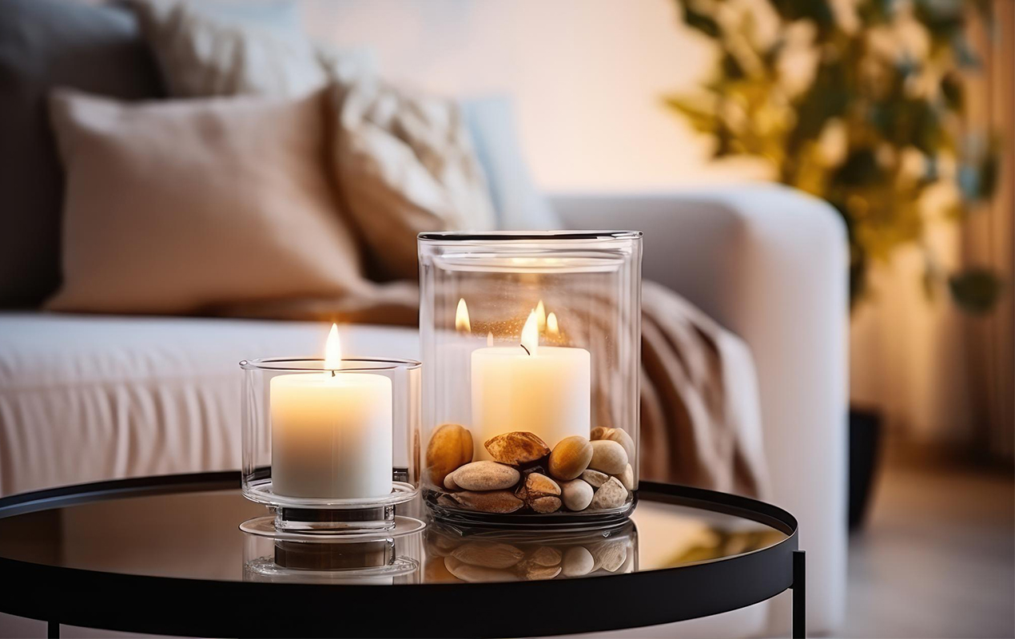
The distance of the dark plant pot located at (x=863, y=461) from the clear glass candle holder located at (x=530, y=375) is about 6 ft.
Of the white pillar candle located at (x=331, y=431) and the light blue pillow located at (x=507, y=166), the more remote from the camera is the light blue pillow.
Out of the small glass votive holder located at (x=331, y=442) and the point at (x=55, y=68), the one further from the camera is the point at (x=55, y=68).
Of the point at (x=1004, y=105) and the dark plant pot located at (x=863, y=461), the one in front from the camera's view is the dark plant pot located at (x=863, y=461).
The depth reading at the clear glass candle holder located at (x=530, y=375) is 5 ft.
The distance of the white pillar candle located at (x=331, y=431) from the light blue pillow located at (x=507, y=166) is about 5 ft.
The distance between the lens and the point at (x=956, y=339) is 13 ft.
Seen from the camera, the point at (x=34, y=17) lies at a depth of 8 ft.
